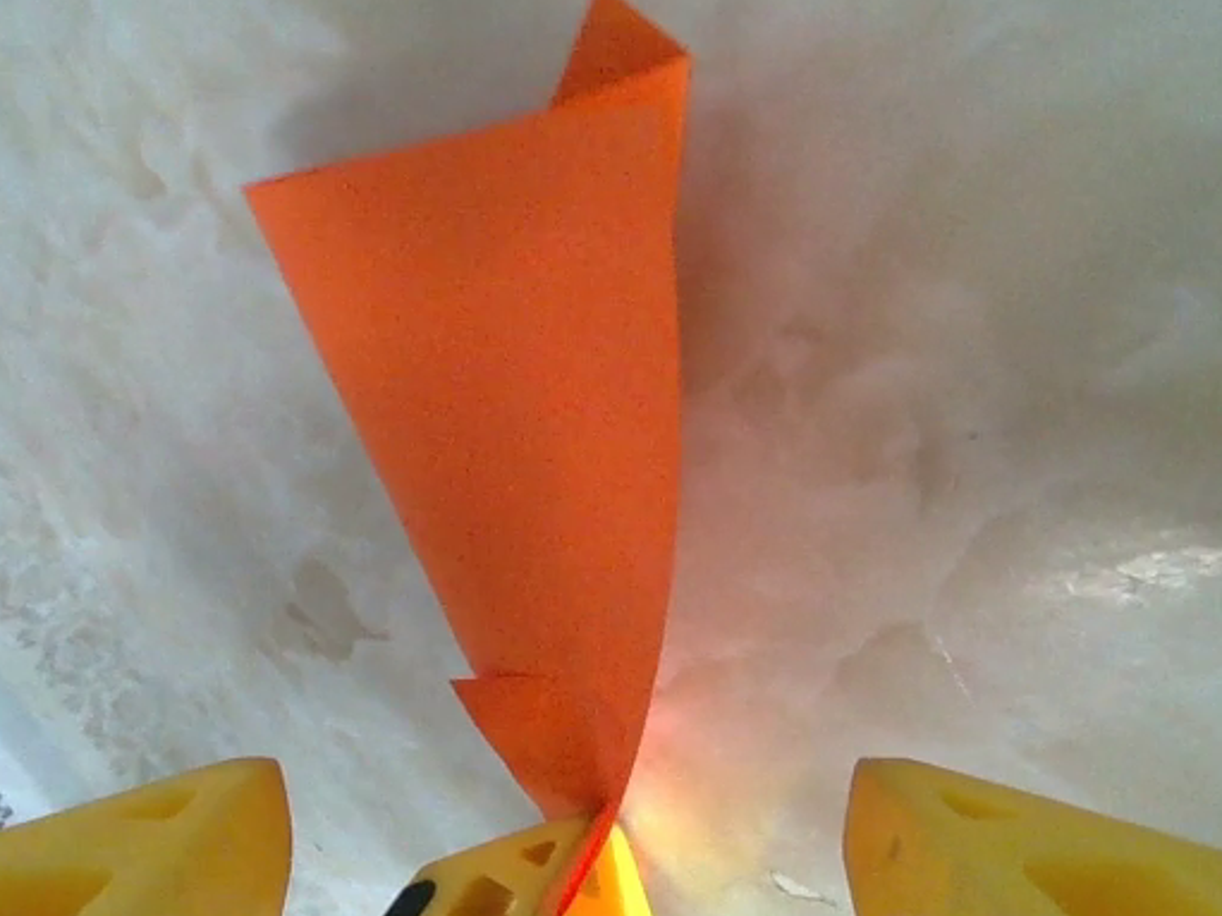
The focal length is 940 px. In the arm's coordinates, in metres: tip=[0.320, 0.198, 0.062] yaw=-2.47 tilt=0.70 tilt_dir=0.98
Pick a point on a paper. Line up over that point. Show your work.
Paper: pixel (479, 278)
Spot straight below the gripper: (814, 524)
Offset right in the image ≈ -0.052 m
Offset up in the image ≈ 0.022 m
Image right, in the arm's axes = (cos(yaw), sin(yaw)) = (cos(-2.47), sin(-2.47)) = (-0.783, -0.622)
Image up, in the arm's axes = (-sin(yaw), cos(yaw)) = (0.622, -0.783)
Move = offset right × image right + offset up × image up = -0.052 × (-0.783, -0.622) + 0.022 × (0.622, -0.783) = (0.054, 0.015) m
Target = tip + move = (0.320, 0.198) + (0.054, 0.015) = (0.374, 0.213) m
Length of the move = √(0.054² + 0.015²) = 0.056 m
Lined up already (within 0.02 m)? 0.056 ≥ 0.02, so no
